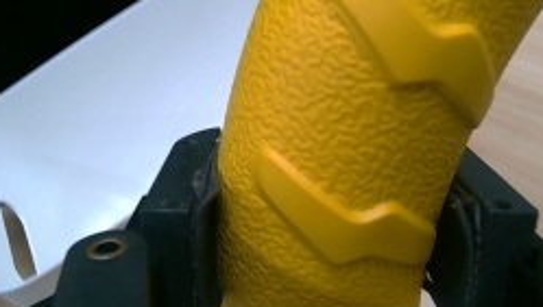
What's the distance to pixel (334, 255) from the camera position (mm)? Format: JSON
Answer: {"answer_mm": 69}
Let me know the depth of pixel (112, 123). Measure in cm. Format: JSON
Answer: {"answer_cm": 39.4}
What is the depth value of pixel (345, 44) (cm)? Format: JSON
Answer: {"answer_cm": 6.0}
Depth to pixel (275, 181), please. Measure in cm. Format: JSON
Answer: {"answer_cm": 6.8}
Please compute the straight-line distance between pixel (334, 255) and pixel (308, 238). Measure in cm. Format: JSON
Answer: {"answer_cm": 0.4}
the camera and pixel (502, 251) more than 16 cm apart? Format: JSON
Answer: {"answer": false}
